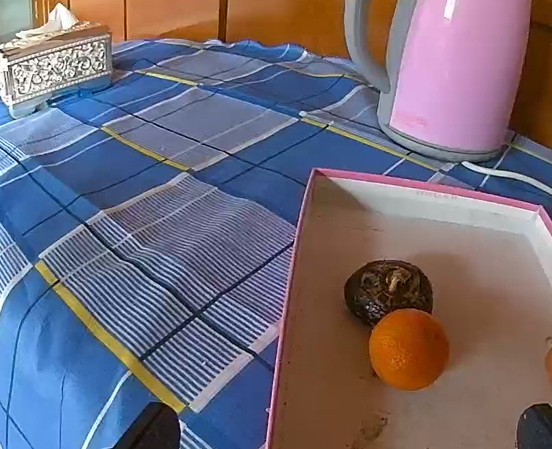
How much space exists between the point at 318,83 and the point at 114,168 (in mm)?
317

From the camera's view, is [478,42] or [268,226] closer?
[268,226]

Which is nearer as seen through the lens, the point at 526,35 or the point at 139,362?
the point at 139,362

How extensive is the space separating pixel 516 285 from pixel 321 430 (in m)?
0.172

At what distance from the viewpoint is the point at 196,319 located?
22.5 cm

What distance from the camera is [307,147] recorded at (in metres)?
0.403

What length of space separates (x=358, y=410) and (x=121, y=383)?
0.118m

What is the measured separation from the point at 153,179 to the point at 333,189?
15.5 cm

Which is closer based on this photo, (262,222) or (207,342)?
(207,342)

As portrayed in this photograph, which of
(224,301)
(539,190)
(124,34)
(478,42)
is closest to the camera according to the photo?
(224,301)

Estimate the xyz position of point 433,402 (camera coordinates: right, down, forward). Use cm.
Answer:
(7.5, 8.6, 18.0)

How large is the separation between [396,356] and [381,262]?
6.9cm

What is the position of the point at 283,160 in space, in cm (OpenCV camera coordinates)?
(0.6, -5.8, 38.1)

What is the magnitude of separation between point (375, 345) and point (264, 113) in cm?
34.8

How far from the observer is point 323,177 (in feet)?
0.989

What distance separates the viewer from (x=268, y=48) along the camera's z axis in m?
0.711

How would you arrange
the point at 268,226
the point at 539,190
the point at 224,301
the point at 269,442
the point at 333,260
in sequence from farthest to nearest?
the point at 539,190 → the point at 268,226 → the point at 333,260 → the point at 224,301 → the point at 269,442

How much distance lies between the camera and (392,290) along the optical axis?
21.0cm

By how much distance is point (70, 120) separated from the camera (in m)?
0.474

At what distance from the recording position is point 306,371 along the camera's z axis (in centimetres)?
19.6

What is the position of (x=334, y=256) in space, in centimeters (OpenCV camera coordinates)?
(3.7, 2.0, 26.6)

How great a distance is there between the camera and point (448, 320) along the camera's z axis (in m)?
0.224

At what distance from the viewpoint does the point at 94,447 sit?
175 millimetres
